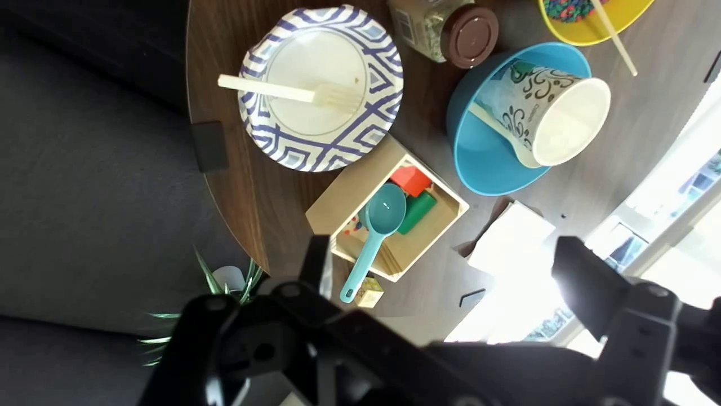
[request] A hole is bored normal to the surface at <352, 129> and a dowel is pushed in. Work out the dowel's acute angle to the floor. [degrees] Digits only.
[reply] 28
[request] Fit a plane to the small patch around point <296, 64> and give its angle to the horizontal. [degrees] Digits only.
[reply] 3
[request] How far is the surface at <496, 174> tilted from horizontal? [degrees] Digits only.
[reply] 72
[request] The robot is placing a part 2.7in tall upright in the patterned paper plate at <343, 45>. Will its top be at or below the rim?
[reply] no
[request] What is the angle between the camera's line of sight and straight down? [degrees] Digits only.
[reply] 43
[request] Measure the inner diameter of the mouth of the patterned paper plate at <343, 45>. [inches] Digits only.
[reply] 5.3
